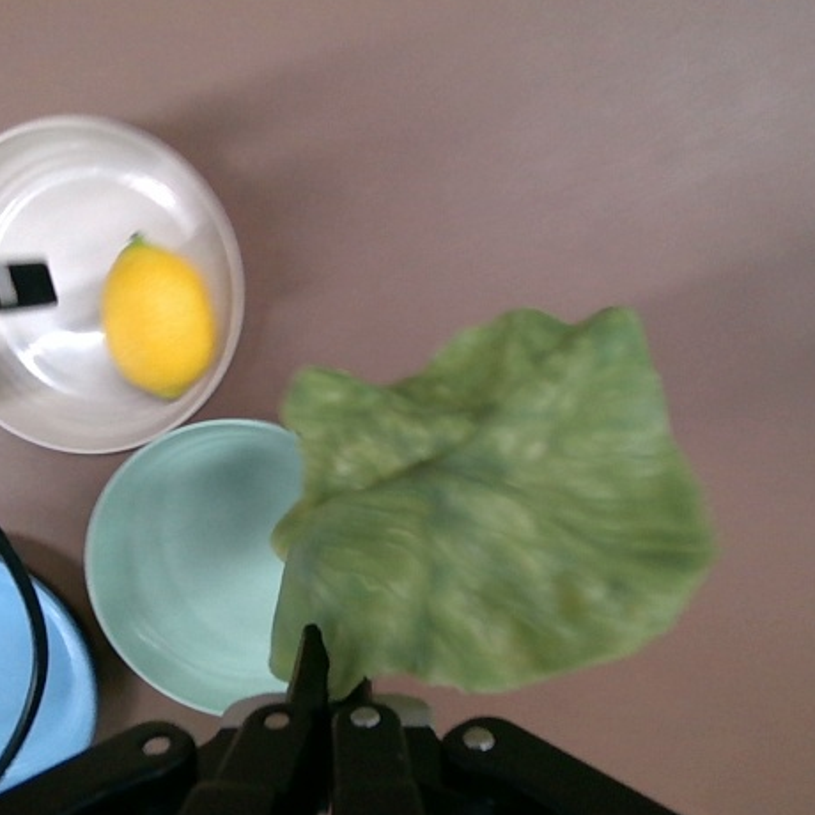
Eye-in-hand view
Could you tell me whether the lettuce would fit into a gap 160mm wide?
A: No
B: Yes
B

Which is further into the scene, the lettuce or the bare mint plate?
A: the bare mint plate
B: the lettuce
A

